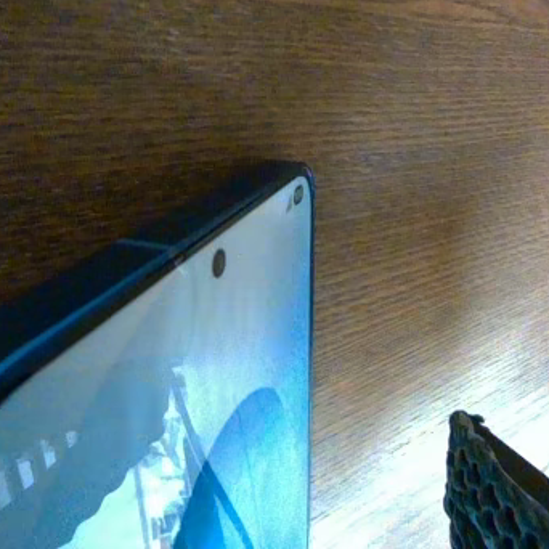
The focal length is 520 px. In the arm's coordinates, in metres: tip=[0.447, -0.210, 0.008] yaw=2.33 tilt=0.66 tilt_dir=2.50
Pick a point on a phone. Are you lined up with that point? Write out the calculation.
Phone: at (93, 426)
Going straight down, the gripper lands at: (286, 422)
Offset right in the picture ≈ -0.037 m
Offset up in the picture ≈ 0.026 m
Picture right, in the arm's axes = (cos(yaw), sin(yaw)) = (cos(2.33), sin(2.33)) = (-0.688, 0.725)
Picture up, in the arm's axes = (-sin(yaw), cos(yaw)) = (-0.725, -0.688)
Move = offset right * picture right + offset up * picture up = -0.037 * (-0.688, 0.725) + 0.026 * (-0.725, -0.688) = (0.007, -0.045) m
New position = tip + move = (0.447, -0.210) + (0.007, -0.045) = (0.454, -0.255) m
Length of the move = sqrt(0.007^2 + (-0.045)^2) = 0.046 m
Lined up (within 0.02 m)? 0.046 >= 0.02, so no
